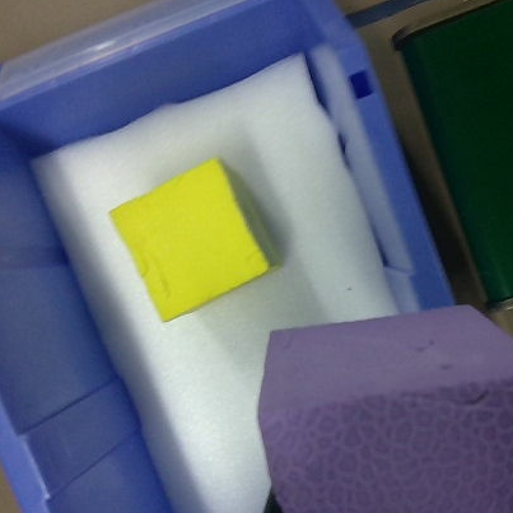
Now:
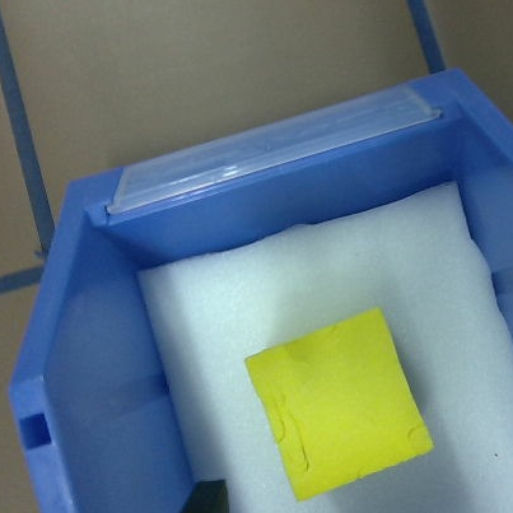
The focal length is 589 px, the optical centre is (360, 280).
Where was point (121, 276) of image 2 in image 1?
[12, 163]
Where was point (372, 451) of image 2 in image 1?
[220, 276]
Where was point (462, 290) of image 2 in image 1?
[313, 150]
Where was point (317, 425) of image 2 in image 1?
[173, 259]
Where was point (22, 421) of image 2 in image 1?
out of view
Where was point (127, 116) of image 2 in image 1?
[12, 24]
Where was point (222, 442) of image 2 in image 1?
[118, 297]
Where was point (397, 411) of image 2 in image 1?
[238, 242]
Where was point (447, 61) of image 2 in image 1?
out of view
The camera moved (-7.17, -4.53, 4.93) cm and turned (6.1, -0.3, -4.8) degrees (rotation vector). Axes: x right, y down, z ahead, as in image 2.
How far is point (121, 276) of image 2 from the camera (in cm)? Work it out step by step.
Match in image 1: (12, 163)
Lens distortion: small
With the camera's turn undone = (12, 163) rotated by (-6.1, 0.3, 4.8) degrees = (30, 199)
Disparity in x = 30 - 121 = -91 px
Pixels from centre = 30 - 360 = -330 px
Depth = (focal length * move right - pixels from centre * move ahead) / disparity = (589 * (-7.17) - (-330) * 4.93) / (-91) = (-4223.13 - (-1626.9)) / (-91) = -2596.23 / (-91) = 28.5 cm
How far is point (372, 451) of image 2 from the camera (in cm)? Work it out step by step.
Match in image 1: (220, 276)
Lens distortion: small
With the camera's turn undone = (220, 276) rotated by (-6.1, 0.3, 4.8) degrees = (221, 327)
Disparity in x = 221 - 372 = -151 px
Pixels from centre = 221 - 360 = -139 px
Depth = (focal length * move right - pixels from centre * move ahead) / disparity = (589 * (-7.17) - (-139) * 4.93) / (-151) = (-4223.13 - (-685.27)) / (-151) = -3537.86 / (-151) = 23.4 cm
